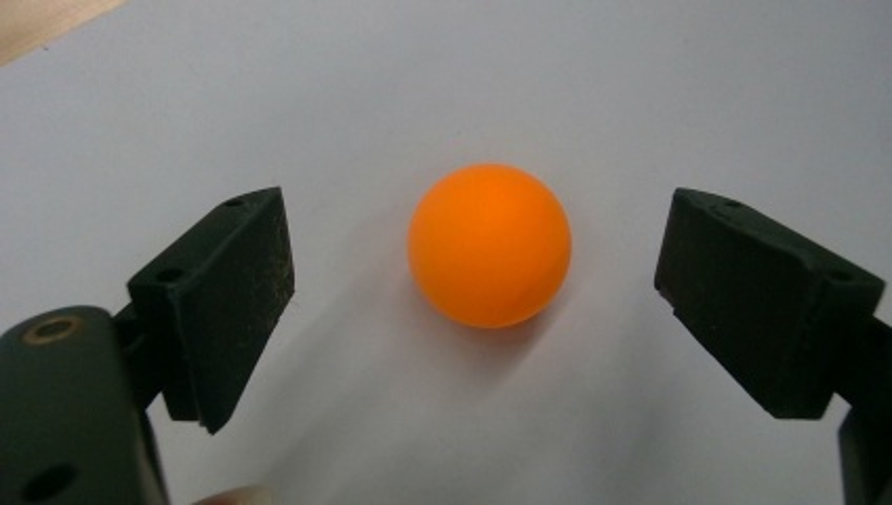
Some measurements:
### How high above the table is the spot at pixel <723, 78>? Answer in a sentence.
It's 0 mm up.

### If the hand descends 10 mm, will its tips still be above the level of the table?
Yes

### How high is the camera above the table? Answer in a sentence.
The camera is at 120 mm.

